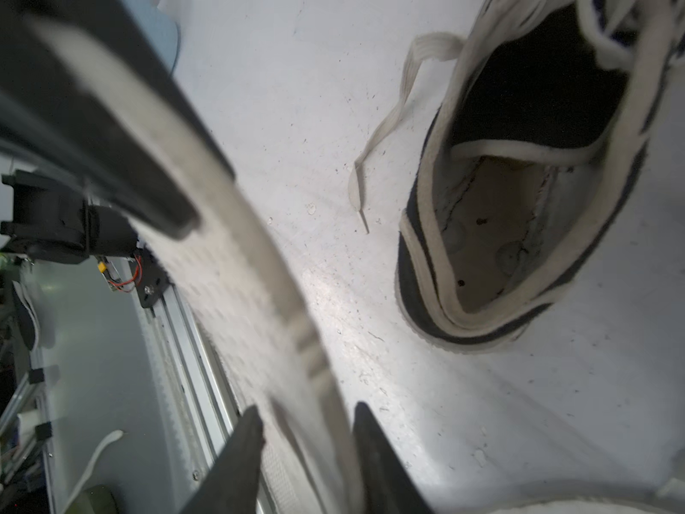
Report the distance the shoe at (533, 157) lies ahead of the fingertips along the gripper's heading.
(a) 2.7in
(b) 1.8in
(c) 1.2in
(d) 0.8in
(a)
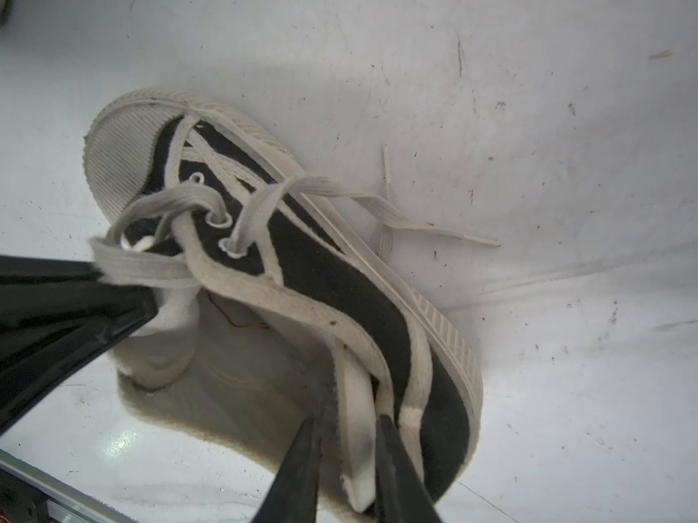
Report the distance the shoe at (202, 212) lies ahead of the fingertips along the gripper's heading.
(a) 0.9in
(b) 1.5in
(b)
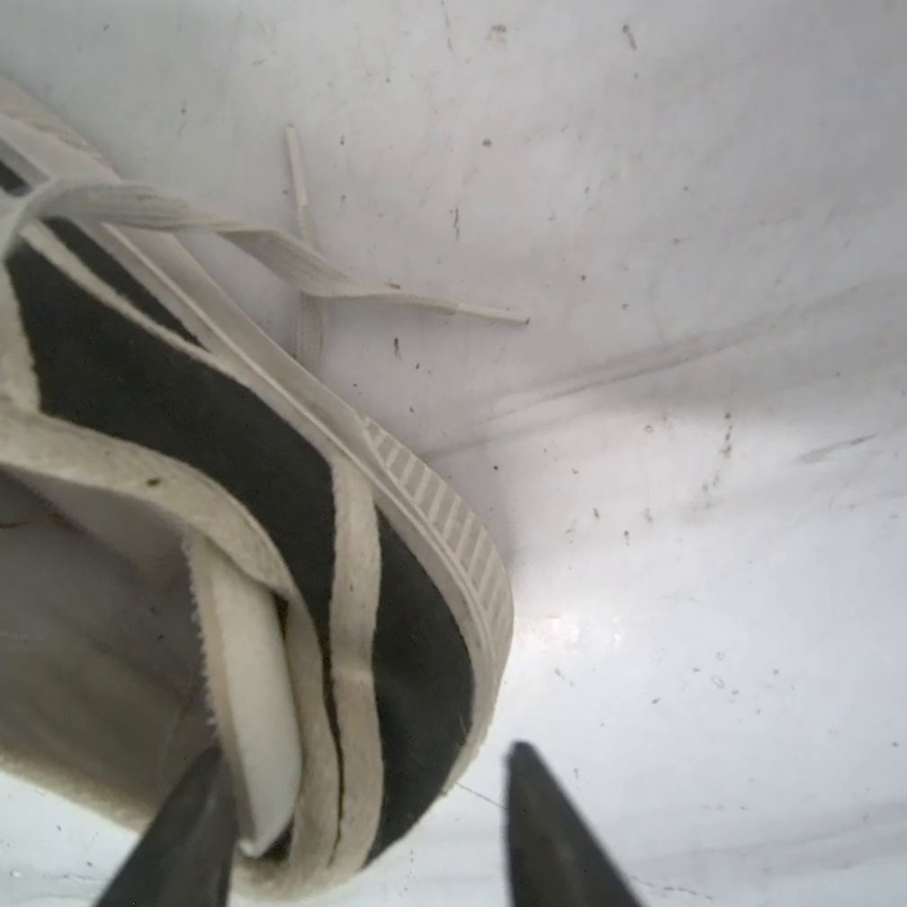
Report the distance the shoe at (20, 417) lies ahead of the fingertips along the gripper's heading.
0.4in.
